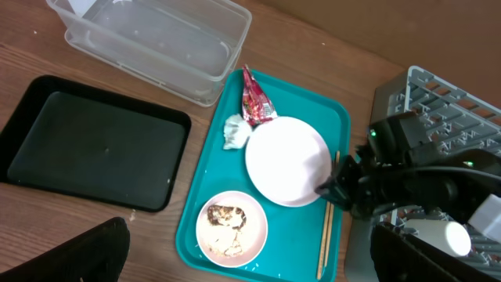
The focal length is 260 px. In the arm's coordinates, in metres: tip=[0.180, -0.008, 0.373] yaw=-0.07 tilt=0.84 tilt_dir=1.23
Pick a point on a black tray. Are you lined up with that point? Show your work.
Black tray: at (92, 142)
Spot straight below the gripper: (187, 231)
Error right in the picture ≈ -0.176 m
Error up in the picture ≈ 0.148 m
Picture right, in the arm's axes = (cos(yaw), sin(yaw)) = (cos(-0.07), sin(-0.07)) = (0.998, -0.070)
Picture up, in the arm's axes = (-sin(yaw), cos(yaw)) = (0.070, 0.998)
Move = error right * picture right + error up * picture up = -0.176 * (0.998, -0.070) + 0.148 * (0.070, 0.998) = (-0.165, 0.160) m
Goal = tip + move = (0.180, -0.008) + (-0.165, 0.160) = (0.015, 0.152) m
Length of the move = sqrt((-0.165)^2 + 0.160^2) = 0.230 m
Lined up (within 0.02 m)? 0.230 >= 0.02, so no
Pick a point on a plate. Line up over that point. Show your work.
Plate: at (287, 155)
Spot straight below the gripper: (187, 231)
Error right in the picture ≈ 0.194 m
Error up in the picture ≈ 0.154 m
Picture right, in the arm's axes = (cos(yaw), sin(yaw)) = (cos(-0.07), sin(-0.07)) = (0.998, -0.070)
Picture up, in the arm's axes = (-sin(yaw), cos(yaw)) = (0.070, 0.998)
Move = error right * picture right + error up * picture up = 0.194 * (0.998, -0.070) + 0.154 * (0.070, 0.998) = (0.204, 0.140) m
Goal = tip + move = (0.180, -0.008) + (0.204, 0.140) = (0.384, 0.132) m
Length of the move = sqrt(0.204^2 + 0.140^2) = 0.247 m
Lined up already (within 0.02 m)? 0.247 >= 0.02, so no
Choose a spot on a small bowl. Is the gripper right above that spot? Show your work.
Small bowl: at (230, 198)
Spot straight below the gripper: (187, 231)
Error right in the picture ≈ 0.072 m
Error up in the picture ≈ 0.058 m
Picture right, in the arm's axes = (cos(yaw), sin(yaw)) = (cos(-0.07), sin(-0.07)) = (0.998, -0.070)
Picture up, in the arm's axes = (-sin(yaw), cos(yaw)) = (0.070, 0.998)
Move = error right * picture right + error up * picture up = 0.072 * (0.998, -0.070) + 0.058 * (0.070, 0.998) = (0.076, 0.053) m
Goal = tip + move = (0.180, -0.008) + (0.076, 0.053) = (0.256, 0.045) m
Length of the move = sqrt(0.076^2 + 0.053^2) = 0.093 m
Lined up (within 0.02 m)? 0.093 >= 0.02, so no
